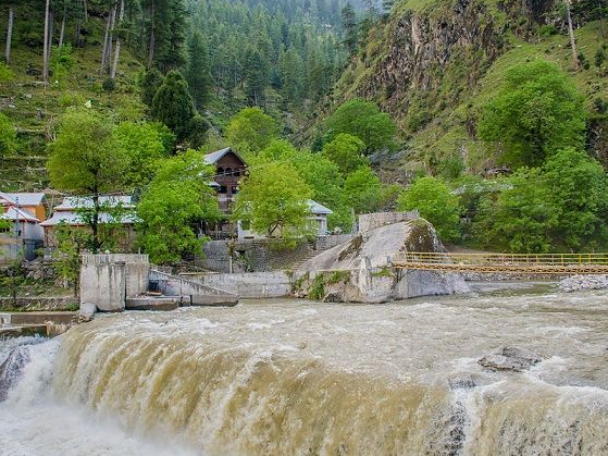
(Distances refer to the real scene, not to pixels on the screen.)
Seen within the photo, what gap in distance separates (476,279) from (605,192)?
48.0ft

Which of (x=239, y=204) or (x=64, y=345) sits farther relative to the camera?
(x=239, y=204)

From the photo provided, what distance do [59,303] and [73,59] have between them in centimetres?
5096

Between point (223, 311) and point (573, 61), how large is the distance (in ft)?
187

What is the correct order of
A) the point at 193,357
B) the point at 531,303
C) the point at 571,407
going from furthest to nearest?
the point at 531,303, the point at 193,357, the point at 571,407

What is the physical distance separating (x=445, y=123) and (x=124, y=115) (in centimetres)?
4188

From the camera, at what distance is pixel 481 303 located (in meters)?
31.5

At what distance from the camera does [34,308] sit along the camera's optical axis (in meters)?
33.7

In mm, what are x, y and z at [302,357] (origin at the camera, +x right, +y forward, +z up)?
(-39, 17657, -4035)

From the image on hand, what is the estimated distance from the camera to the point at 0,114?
55.5 meters

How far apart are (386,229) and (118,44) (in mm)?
51656

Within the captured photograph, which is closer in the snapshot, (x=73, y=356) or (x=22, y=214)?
(x=73, y=356)

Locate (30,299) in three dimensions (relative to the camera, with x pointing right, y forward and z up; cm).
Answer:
(-1672, 3421, -439)

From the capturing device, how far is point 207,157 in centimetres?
5568

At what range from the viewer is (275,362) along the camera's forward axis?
1688 centimetres

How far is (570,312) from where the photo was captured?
25.6 metres

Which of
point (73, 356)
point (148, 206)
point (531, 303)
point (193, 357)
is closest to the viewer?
point (193, 357)

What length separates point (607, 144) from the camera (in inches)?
2220

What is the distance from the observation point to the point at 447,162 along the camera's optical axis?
65.4 metres

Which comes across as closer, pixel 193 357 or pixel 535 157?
pixel 193 357

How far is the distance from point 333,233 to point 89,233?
24858 millimetres

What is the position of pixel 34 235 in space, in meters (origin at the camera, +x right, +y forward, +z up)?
(-21.05, 43.65, -0.59)

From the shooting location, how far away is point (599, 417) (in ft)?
35.8
